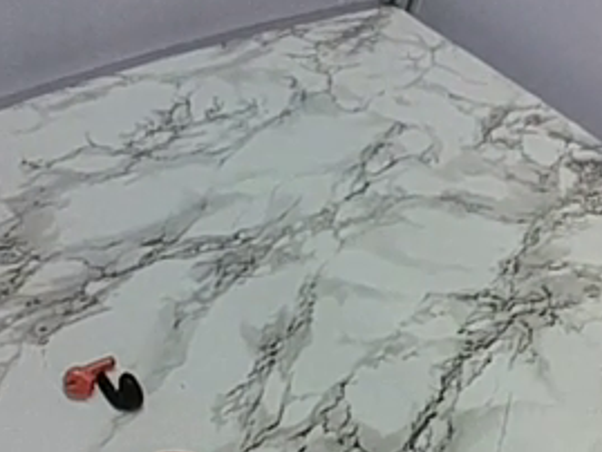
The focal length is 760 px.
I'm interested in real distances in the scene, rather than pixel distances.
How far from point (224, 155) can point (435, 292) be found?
18.5 cm

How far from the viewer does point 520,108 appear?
695mm

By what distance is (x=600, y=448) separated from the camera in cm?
40.5

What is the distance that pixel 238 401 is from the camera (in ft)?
1.294

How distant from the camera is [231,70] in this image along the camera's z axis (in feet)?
2.121

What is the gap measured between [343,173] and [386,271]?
0.102m

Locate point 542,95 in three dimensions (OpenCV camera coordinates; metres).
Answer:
(0.256, -0.145, 0.781)

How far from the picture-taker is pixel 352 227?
1.698ft

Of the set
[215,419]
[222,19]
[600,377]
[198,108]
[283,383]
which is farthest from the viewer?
[222,19]

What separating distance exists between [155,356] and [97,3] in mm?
332

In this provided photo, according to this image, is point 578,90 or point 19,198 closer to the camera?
point 19,198

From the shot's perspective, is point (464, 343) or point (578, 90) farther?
point (578, 90)

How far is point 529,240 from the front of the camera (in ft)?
1.782

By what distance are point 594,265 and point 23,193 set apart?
1.347ft

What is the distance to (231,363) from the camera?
1.355 feet

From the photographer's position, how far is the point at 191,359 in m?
0.411

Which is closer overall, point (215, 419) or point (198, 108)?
point (215, 419)

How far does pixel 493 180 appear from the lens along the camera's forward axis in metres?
0.592

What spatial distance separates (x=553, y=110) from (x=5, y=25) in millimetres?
501

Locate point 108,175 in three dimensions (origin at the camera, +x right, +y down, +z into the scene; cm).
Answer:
(-13.4, -3.6, 51.6)

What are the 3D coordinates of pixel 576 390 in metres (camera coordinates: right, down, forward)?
(0.170, 0.101, 0.438)

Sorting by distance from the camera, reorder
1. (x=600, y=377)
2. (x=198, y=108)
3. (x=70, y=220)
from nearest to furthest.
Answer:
(x=600, y=377)
(x=70, y=220)
(x=198, y=108)

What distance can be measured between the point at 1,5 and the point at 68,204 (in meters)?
0.180
